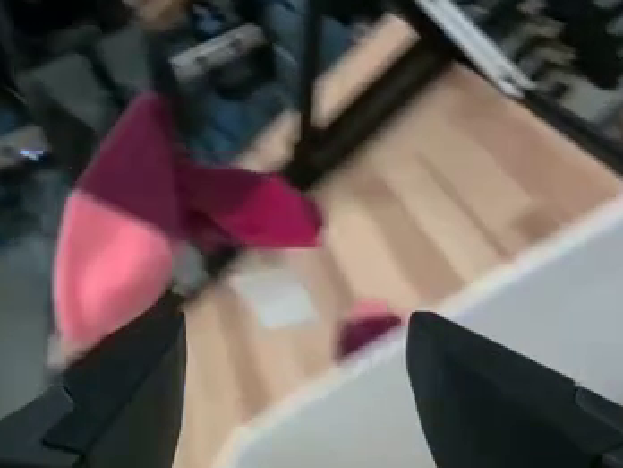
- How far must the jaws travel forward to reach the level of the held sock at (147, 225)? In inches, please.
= 2.3
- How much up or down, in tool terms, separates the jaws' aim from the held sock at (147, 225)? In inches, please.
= up by 0.1
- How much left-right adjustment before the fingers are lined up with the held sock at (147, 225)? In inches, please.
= left by 1.5
